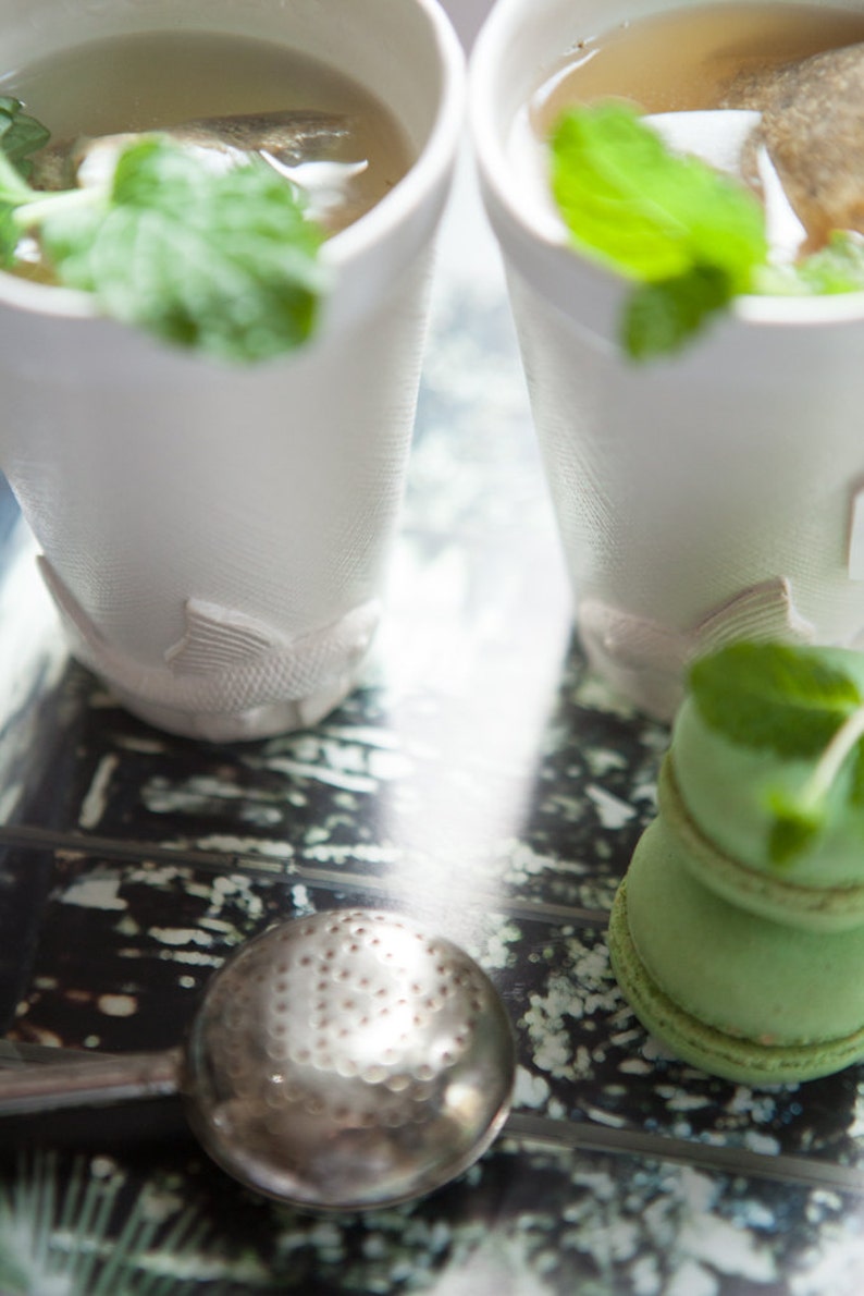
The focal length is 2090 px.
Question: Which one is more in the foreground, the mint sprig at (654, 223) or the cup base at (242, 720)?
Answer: mint sprig

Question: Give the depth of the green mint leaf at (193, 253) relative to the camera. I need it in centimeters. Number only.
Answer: 29.9

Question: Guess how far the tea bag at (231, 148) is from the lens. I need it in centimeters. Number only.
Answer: 36.4

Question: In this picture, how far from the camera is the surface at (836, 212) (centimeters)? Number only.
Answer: 35.2

